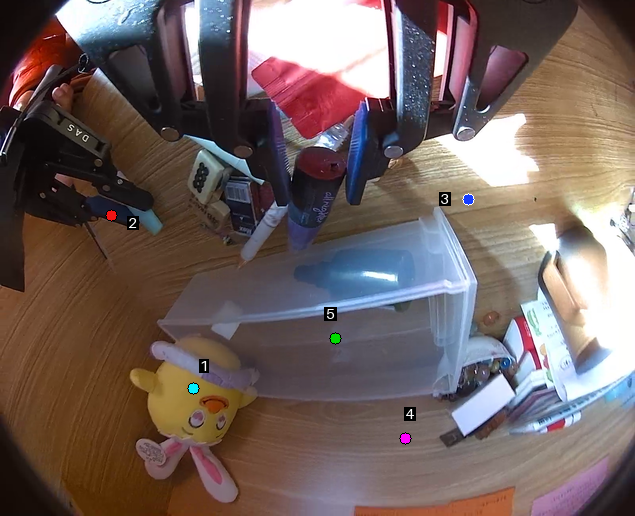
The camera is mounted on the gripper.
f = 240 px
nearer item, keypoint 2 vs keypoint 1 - Keypoint 2
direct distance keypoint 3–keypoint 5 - 21.0 cm
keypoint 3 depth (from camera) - 14.9 cm
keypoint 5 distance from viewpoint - 28.0 cm
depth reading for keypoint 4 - 23.9 cm
